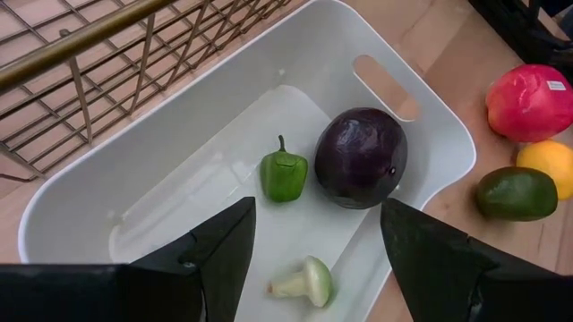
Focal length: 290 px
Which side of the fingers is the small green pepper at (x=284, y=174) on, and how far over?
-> left by 0.5 inches
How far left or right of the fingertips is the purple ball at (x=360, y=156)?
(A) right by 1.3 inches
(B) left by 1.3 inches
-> (A)
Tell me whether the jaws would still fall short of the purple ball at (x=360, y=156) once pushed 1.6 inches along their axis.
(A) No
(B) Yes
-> (B)
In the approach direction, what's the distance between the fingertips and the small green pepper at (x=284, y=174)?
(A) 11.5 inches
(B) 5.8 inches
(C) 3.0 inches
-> (C)
